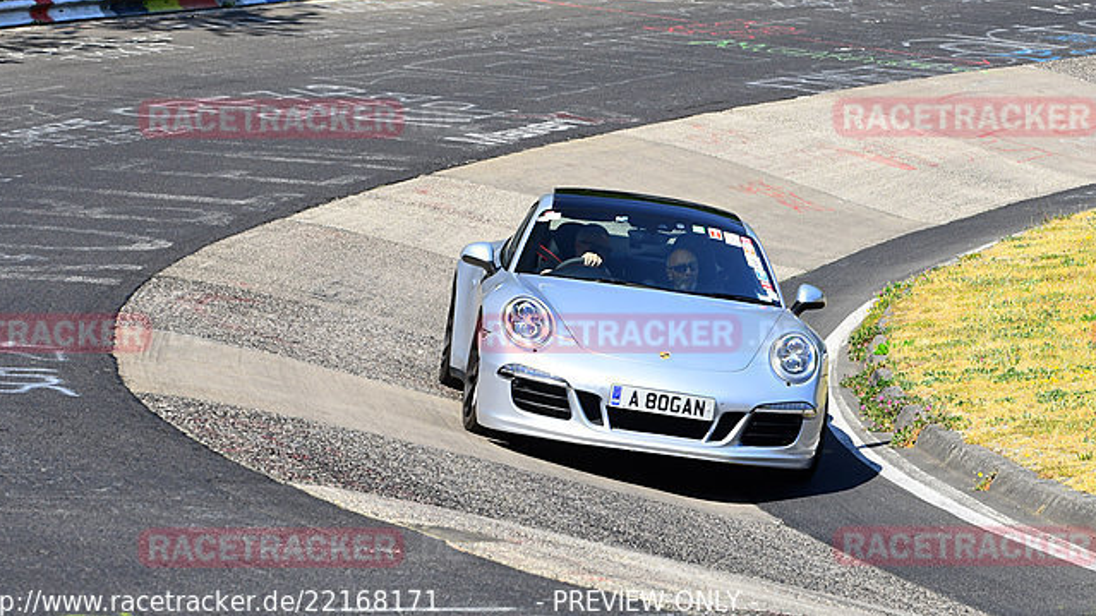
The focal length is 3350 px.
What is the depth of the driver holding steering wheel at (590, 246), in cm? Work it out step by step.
Opposite edges: (592, 224), (592, 267)
True span ~ 24.9 cm
Span in pixels = 267 - 224 = 43 px
Depth = focal length * true span / span in pixels = 3350 * 24.9 / 43 = 1939.9 cm
